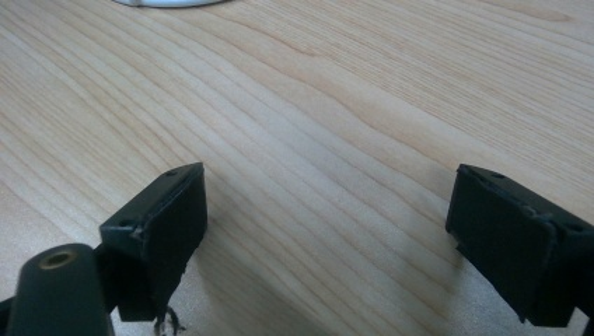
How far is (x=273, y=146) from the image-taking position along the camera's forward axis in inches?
4.85

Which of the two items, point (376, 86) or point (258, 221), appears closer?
point (258, 221)

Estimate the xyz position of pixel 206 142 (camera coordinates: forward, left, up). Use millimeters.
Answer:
(124, 36, 10)

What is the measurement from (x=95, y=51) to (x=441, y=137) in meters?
0.17

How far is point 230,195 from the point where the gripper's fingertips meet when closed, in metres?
0.03

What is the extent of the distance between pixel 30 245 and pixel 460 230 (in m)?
0.14

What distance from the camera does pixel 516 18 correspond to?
15.8 cm

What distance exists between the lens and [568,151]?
11.6 cm

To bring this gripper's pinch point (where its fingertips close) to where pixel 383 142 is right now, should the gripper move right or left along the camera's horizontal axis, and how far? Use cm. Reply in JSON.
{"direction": "right", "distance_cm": 2.6}

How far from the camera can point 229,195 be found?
0.11 metres

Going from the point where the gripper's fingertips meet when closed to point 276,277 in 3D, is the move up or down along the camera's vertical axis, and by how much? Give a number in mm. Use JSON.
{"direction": "down", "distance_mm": 29}

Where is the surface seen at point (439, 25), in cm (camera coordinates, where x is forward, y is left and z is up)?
(15.7, -7.4, 7.3)

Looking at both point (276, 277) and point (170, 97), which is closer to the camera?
point (276, 277)

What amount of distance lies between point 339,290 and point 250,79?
0.10 m

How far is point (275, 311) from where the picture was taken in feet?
0.30

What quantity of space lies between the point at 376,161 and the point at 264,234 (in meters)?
0.05

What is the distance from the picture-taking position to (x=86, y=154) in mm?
120

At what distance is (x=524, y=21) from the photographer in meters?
0.16

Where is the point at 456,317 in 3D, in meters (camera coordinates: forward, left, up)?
(0.089, -0.047, -0.044)

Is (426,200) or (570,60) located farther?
(570,60)

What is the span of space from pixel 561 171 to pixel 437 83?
5.8cm

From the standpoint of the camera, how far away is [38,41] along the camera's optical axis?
0.501ft

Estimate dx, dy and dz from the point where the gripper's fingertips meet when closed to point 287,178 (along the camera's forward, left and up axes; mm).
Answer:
(3, 12, 2)

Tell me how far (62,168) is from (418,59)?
6.30 inches

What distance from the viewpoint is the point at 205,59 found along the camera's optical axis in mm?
147
